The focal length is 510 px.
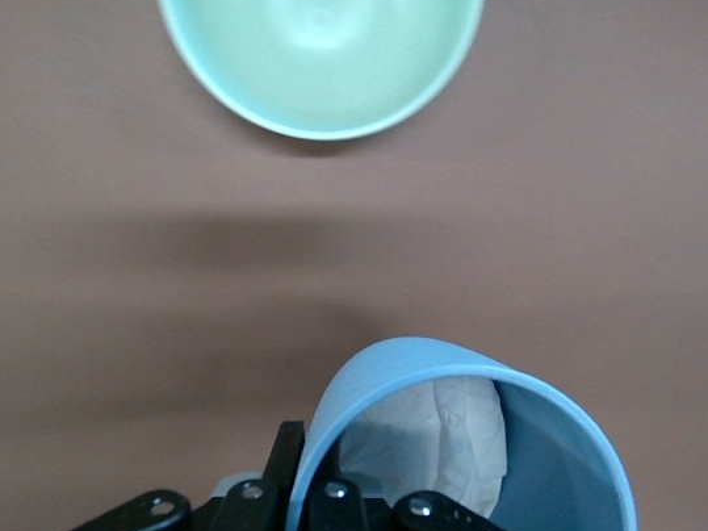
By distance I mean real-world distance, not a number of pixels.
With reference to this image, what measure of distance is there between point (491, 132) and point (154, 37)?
0.19m

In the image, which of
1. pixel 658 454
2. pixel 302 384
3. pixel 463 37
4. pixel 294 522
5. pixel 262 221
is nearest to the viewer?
pixel 294 522

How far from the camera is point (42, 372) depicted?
0.901 feet

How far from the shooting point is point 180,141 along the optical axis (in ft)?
0.86

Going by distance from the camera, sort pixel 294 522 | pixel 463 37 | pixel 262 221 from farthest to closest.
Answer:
pixel 262 221 > pixel 463 37 > pixel 294 522

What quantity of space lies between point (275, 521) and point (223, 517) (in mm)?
12

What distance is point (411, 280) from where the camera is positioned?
11.64 inches

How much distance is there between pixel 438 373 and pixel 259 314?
0.18 m

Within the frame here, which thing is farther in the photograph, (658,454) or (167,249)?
(658,454)

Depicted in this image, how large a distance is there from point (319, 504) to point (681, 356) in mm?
310

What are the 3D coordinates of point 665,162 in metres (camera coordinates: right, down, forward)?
(0.185, -0.061, 0.304)

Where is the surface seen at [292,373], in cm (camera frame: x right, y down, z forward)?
(-3.6, 6.3, 29.6)

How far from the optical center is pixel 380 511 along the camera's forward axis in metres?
0.12

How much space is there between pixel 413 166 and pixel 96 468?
251mm

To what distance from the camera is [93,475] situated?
0.953 feet

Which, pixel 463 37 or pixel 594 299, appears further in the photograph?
pixel 594 299

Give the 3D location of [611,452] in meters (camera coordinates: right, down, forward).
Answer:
(0.061, 0.044, 0.122)

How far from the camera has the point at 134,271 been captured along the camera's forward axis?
27.1 centimetres

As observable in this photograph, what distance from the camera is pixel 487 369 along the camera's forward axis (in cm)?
12.2

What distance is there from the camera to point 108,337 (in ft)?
0.91

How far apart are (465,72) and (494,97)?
2.1 cm

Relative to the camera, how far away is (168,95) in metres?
0.26
